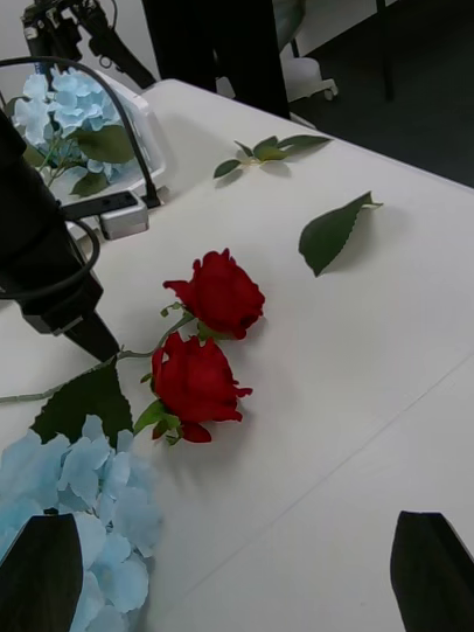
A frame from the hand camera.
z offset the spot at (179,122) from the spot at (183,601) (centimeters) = 49.0
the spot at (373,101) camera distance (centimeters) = 206.1
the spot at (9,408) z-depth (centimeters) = 47.6
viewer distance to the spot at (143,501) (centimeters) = 31.4
